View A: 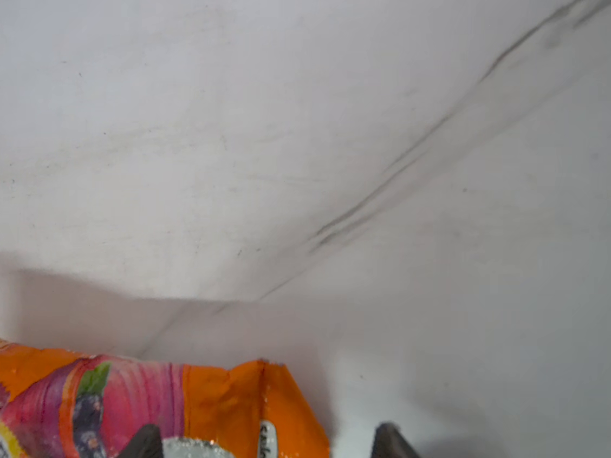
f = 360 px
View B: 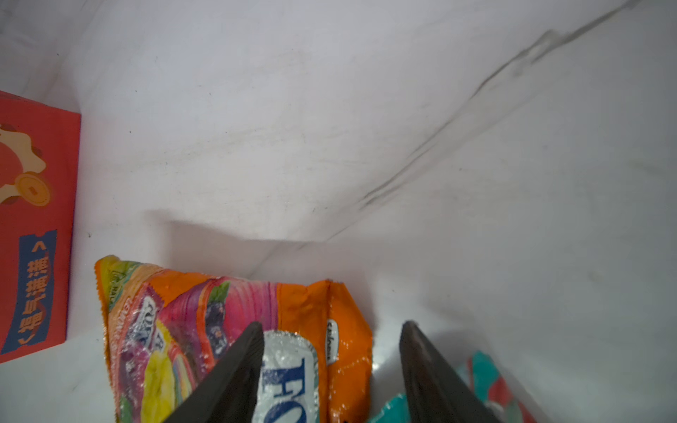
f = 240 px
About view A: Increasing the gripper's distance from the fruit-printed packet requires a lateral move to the right.
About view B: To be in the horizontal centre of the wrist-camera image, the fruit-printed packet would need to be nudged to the right.
